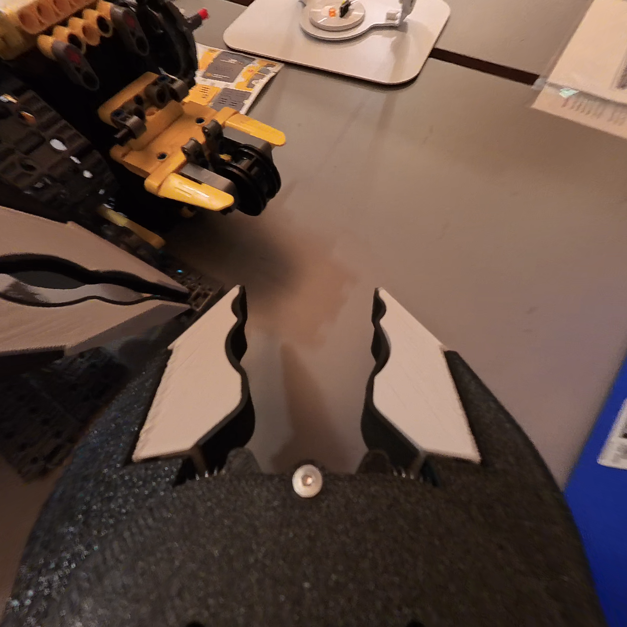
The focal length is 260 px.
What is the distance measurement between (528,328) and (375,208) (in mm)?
137

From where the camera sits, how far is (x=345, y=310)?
18.2 cm

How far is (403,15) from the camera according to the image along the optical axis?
282 mm

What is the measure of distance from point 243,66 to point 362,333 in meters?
0.318

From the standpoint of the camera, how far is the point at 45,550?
0.046 meters

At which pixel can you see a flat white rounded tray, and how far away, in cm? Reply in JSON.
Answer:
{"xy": [390, 61], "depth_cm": 27.1}

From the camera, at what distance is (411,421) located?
68 millimetres

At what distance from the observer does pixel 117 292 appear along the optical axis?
0.171 metres

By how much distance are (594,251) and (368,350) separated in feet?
0.588

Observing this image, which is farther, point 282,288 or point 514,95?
point 514,95

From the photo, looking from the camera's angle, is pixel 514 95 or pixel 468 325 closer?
pixel 468 325

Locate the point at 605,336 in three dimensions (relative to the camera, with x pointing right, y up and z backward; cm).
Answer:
(18.5, -1.4, -16.7)

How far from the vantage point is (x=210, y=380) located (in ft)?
0.257

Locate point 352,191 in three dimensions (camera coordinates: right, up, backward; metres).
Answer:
(0.033, 0.102, -0.219)

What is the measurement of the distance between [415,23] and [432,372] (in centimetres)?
40.7

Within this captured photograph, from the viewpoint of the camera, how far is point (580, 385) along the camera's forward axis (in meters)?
0.157

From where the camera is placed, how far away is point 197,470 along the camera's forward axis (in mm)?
62

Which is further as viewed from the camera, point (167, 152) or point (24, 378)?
point (24, 378)

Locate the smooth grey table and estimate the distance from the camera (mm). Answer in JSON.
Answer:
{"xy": [441, 220], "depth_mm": 204}
